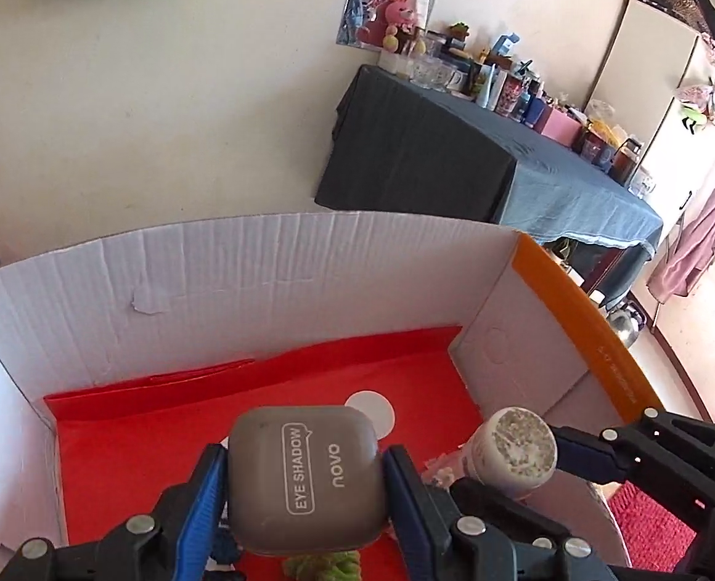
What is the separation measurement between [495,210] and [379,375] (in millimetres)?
600

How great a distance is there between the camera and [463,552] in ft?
0.217

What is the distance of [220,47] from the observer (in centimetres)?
84.8

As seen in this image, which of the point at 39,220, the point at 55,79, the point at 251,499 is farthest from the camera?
the point at 39,220

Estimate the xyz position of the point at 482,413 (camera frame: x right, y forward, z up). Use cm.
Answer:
(8.6, 23.6, -7.9)

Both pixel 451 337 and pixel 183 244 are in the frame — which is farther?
pixel 451 337

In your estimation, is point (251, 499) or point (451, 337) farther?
point (451, 337)

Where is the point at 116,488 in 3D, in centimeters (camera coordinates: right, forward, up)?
(-11.7, 13.8, -9.4)

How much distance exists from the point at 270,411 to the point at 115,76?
1.085 metres

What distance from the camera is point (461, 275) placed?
8.43 inches

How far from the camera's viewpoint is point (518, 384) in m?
0.215

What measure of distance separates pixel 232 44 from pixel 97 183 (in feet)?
1.893

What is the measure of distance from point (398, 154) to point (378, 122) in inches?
5.31

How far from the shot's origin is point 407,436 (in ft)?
0.689

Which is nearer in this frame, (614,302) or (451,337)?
(451,337)

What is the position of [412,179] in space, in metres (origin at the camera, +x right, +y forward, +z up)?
(0.145, 0.938, 0.286)

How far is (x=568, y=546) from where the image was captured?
0.198ft

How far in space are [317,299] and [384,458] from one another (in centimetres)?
9.5

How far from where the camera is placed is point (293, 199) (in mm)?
1358

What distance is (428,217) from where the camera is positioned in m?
0.180

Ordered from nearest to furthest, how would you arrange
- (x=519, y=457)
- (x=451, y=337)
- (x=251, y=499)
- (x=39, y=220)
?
1. (x=251, y=499)
2. (x=519, y=457)
3. (x=451, y=337)
4. (x=39, y=220)

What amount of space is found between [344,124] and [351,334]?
109.9 centimetres

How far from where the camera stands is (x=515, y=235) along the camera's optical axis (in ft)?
0.673
